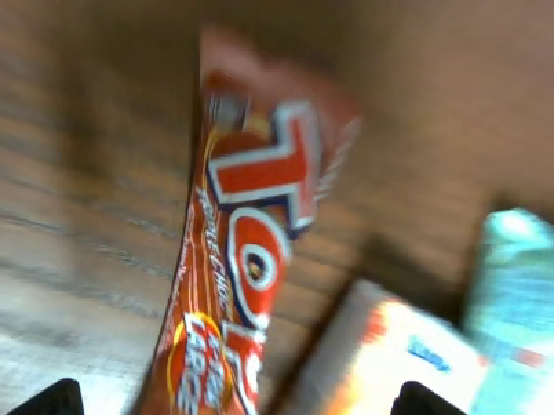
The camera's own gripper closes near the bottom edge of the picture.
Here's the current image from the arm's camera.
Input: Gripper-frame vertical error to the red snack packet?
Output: up: 2.0 inches
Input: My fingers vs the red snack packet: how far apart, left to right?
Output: right: 0.5 inches
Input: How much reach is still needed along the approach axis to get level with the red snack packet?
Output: 2.0 inches
